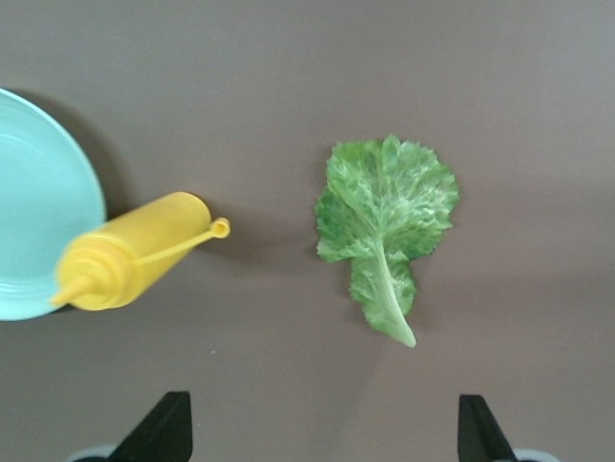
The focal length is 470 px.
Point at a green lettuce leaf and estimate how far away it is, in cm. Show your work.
Pixel: (388, 199)
Endpoints: (357, 299), (405, 142)
Span in pixels = sqrt((405 - 357)^2 + (299 - 142)^2) = 164 px
Real span: about 13.8 cm
Distance = focal length * real span / span in pixels = 470 * 13.8 / 164 = 39.5 cm
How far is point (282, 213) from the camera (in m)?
0.405
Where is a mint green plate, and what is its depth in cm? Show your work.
Pixel: (34, 187)
Endpoints: (37, 107), (37, 315)
Span in pixels = 315 - 107 = 208 px
Real span: about 17.7 cm
Distance = focal length * real span / span in pixels = 470 * 17.7 / 208 = 40.0 cm
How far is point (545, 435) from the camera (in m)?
0.463
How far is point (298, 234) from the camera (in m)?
0.410
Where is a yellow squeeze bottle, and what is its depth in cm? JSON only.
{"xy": [112, 263], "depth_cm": 26.3}
